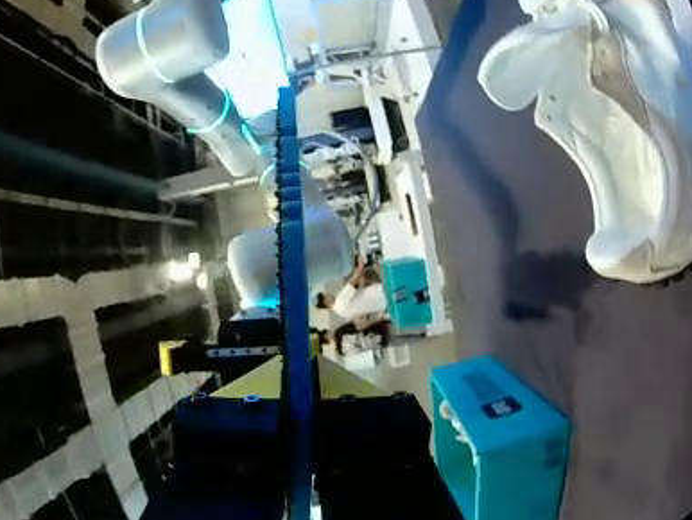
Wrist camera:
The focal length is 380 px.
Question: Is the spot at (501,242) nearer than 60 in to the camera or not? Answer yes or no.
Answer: yes

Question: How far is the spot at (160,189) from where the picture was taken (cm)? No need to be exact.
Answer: 582

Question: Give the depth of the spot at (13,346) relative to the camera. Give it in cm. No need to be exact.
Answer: 285

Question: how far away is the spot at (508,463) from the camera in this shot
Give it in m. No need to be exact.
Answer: 0.42

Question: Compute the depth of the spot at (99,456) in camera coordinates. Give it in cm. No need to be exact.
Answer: 380

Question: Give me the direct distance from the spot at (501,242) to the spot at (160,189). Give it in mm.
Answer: 6325

